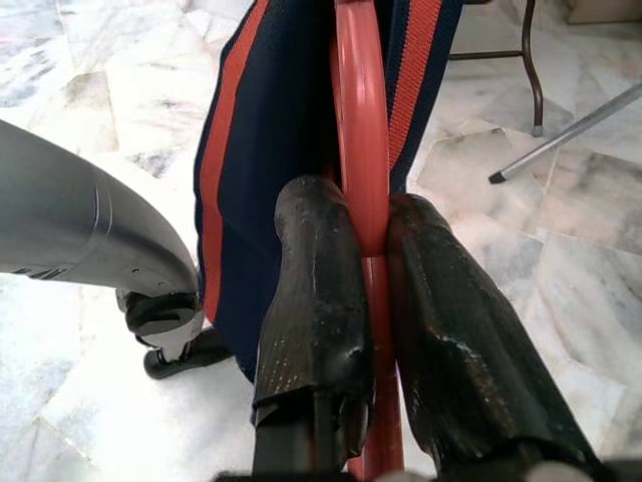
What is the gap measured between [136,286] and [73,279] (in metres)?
0.07

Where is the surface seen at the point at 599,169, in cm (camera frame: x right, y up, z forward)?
(71.6, 17.3, 103.3)

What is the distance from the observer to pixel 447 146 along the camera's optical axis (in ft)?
3.42

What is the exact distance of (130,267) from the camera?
13.89 inches

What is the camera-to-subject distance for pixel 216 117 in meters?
0.15

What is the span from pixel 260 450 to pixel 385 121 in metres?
0.06

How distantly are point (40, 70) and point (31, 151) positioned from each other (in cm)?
114.8

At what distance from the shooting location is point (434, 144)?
1.04 m

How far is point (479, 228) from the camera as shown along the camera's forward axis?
925 mm

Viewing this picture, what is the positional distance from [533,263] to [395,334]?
0.93 meters

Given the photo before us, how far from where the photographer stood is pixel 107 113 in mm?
1057

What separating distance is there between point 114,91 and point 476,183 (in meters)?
0.99

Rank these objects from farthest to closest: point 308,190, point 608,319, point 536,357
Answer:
point 608,319
point 308,190
point 536,357

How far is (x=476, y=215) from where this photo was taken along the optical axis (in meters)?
0.94

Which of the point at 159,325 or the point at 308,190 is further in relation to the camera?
the point at 159,325

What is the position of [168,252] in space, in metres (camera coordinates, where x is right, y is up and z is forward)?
(-0.146, -0.015, 0.383)

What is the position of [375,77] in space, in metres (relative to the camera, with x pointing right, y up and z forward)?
(0.010, 0.030, 0.077)

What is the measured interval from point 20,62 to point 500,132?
1.36m

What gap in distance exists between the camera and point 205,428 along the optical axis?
2.294 feet

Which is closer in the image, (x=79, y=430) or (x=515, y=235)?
(x=79, y=430)

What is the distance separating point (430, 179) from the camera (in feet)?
3.24

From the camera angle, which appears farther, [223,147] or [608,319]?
[608,319]

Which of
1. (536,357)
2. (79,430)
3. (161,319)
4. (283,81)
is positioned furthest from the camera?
(79,430)
